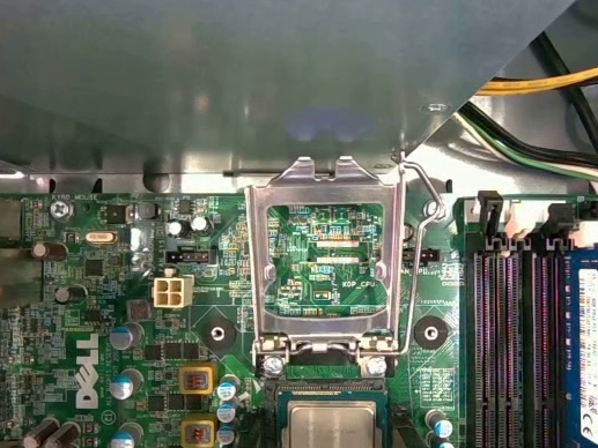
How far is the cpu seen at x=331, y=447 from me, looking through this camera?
Seen from the camera, the cpu seen at x=331, y=447 lies at a depth of 0.15 m.
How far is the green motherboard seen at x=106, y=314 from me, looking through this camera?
Seen from the camera, the green motherboard seen at x=106, y=314 lies at a depth of 0.16 m.
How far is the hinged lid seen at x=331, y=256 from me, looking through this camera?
Seen from the camera, the hinged lid seen at x=331, y=256 lies at a depth of 0.16 m.
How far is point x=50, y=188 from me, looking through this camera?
Seen from the camera, point x=50, y=188 lies at a depth of 0.17 m.
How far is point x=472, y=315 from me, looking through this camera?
Seen from the camera, point x=472, y=315 lies at a depth of 0.16 m.
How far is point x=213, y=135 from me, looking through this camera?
Seen from the camera, point x=213, y=135 lies at a depth of 0.12 m.
